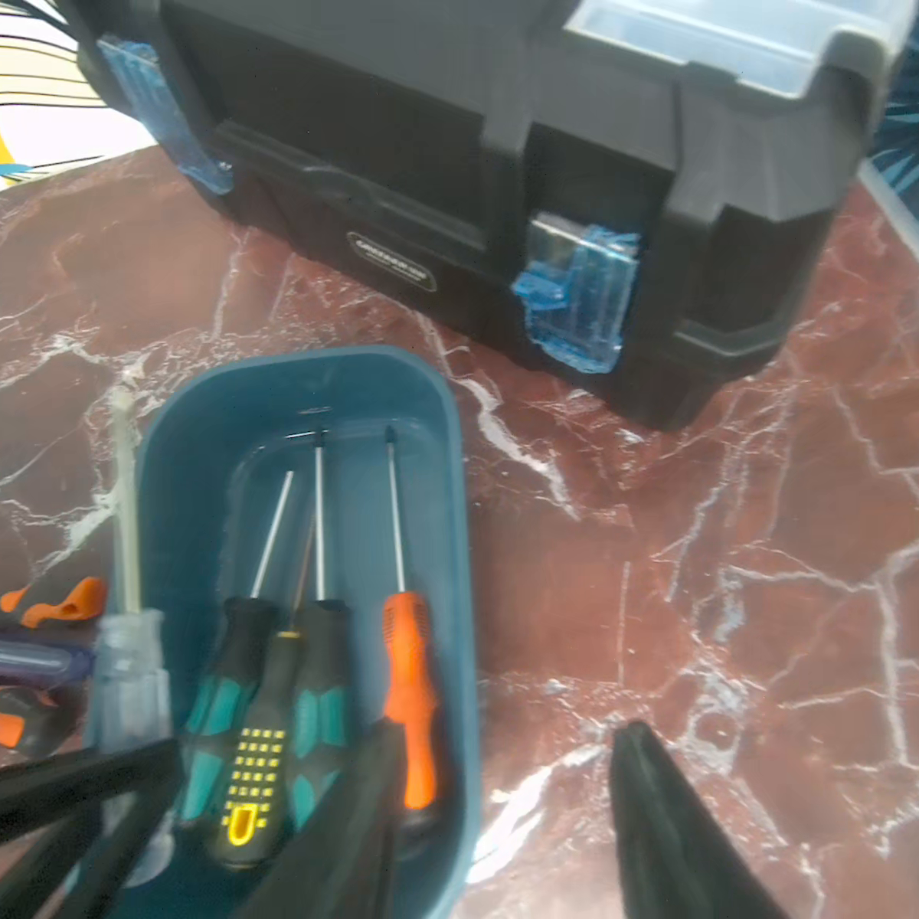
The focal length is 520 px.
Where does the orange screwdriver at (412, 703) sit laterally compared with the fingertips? left by 46 mm
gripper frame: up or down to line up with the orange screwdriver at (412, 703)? down
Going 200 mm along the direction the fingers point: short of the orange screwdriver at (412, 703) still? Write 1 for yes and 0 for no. 0
